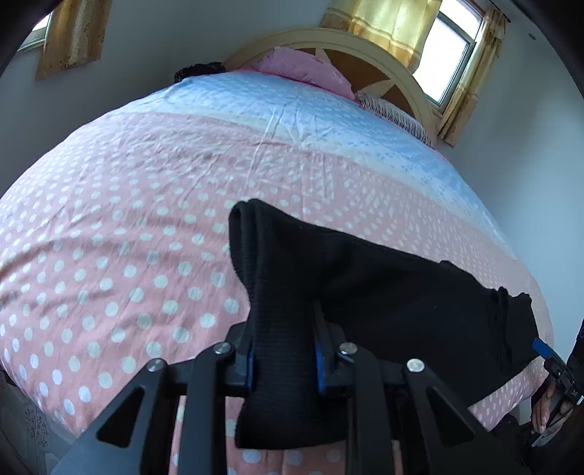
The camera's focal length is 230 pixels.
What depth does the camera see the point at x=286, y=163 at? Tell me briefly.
Approximately 27.7 cm.

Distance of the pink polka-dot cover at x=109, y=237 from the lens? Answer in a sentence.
The pink polka-dot cover at x=109, y=237 sits about 12.7 cm away.

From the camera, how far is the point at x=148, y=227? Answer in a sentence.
Its depth is about 14.5 cm.

